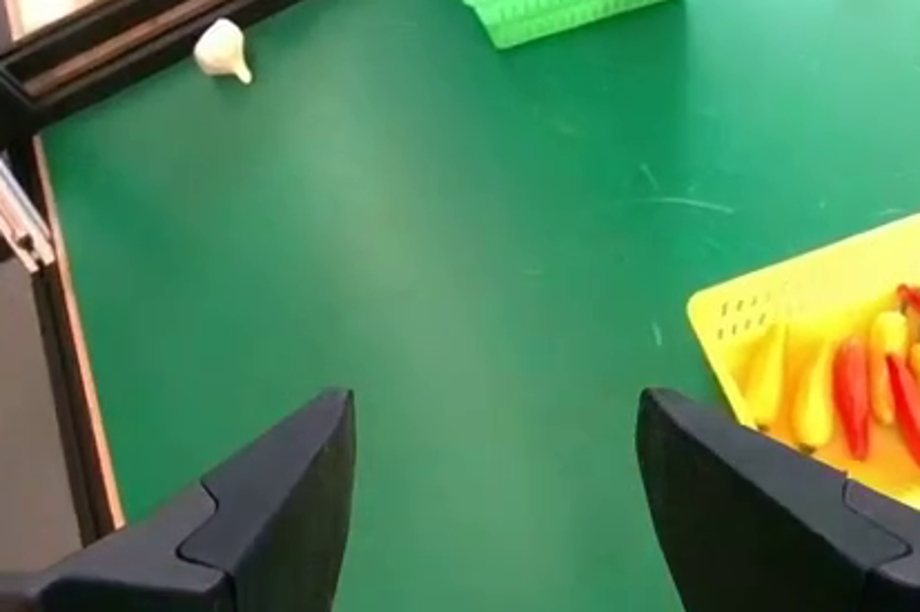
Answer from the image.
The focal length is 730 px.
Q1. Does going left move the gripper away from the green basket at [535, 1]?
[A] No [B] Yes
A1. B

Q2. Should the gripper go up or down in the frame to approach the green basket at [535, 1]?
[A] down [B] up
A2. B

